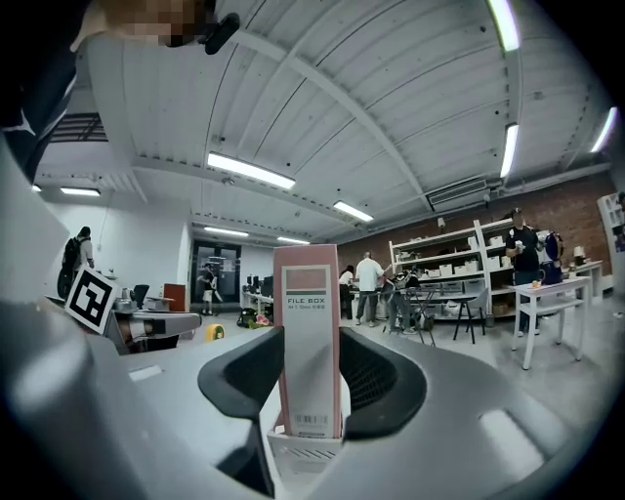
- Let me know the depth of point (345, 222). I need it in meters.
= 3.818
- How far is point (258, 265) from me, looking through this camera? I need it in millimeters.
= 5101
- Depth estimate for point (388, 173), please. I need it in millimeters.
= 2244
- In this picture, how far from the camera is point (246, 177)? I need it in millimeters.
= 2318
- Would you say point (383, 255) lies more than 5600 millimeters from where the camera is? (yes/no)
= no
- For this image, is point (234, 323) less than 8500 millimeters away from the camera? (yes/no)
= yes
